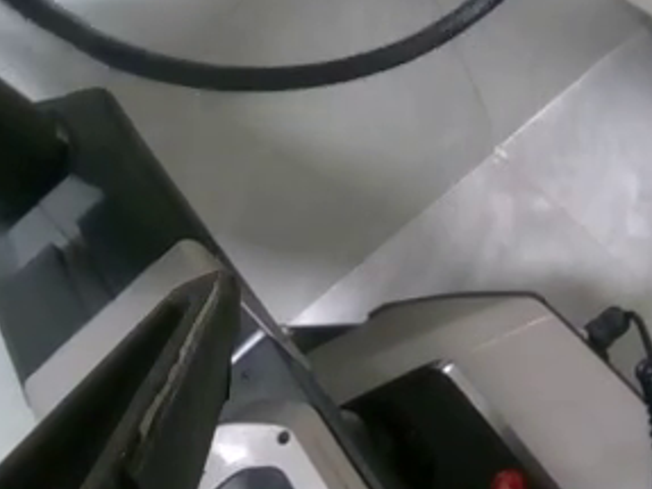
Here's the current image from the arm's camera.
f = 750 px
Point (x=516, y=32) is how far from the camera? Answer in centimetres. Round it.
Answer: 87 cm
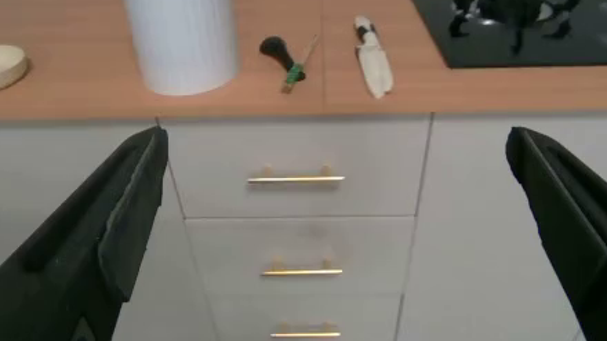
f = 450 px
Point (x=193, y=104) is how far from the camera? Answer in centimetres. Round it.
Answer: 61 cm
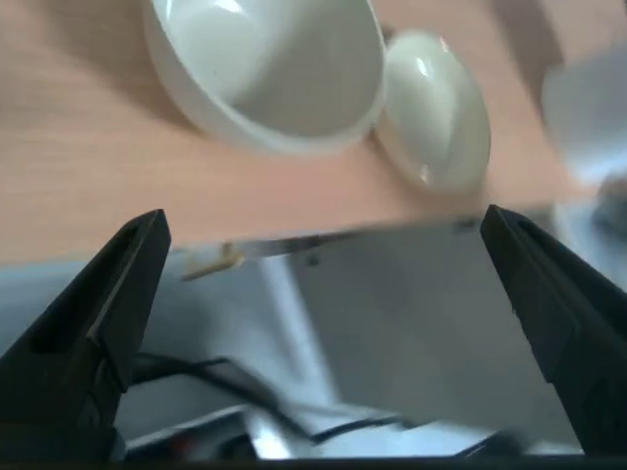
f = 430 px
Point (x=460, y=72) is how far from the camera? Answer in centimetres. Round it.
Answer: 39 cm
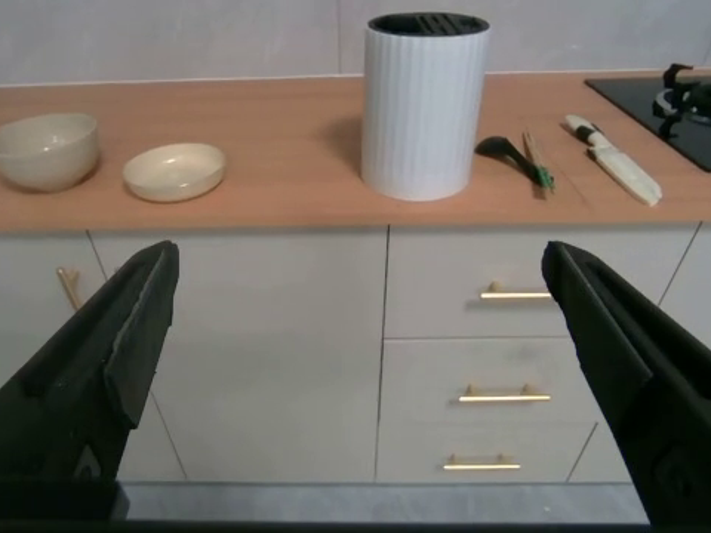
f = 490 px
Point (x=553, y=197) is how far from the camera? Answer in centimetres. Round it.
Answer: 62 cm
